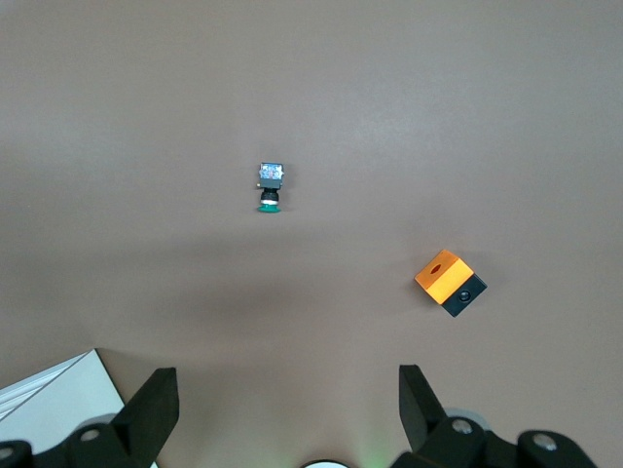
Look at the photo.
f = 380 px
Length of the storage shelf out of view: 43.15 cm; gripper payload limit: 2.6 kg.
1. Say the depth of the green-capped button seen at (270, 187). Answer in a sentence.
From where the picture was taken, the green-capped button seen at (270, 187) is about 23.9 inches away.
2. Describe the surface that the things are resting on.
They are on a smooth, plain grey-beige surface.
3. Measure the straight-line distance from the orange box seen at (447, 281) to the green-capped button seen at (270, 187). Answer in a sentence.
The direct distance between the orange box seen at (447, 281) and the green-capped button seen at (270, 187) works out to 12.3 inches.
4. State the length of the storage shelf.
43.15 cm
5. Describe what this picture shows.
A small green-tipped component and an orange and black block lie apart on a plain surface, with black gripper fingers and a white object's corner along the bottom.
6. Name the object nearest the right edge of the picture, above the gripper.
An orange and black block
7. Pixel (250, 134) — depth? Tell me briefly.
Pixel (250, 134) appears at a camera distance of 24.3 inches.
